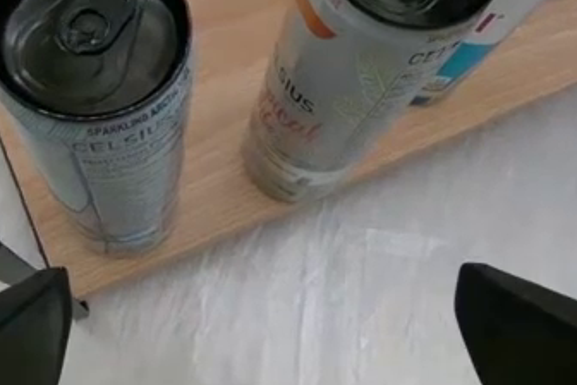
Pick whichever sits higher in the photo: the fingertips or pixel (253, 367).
the fingertips
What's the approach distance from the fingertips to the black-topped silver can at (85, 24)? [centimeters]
5.8 cm
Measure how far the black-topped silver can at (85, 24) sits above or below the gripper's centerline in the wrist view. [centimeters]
4.9 cm up
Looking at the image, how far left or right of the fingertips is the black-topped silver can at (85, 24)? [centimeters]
4.3 cm to the left
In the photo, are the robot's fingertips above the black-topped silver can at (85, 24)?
no
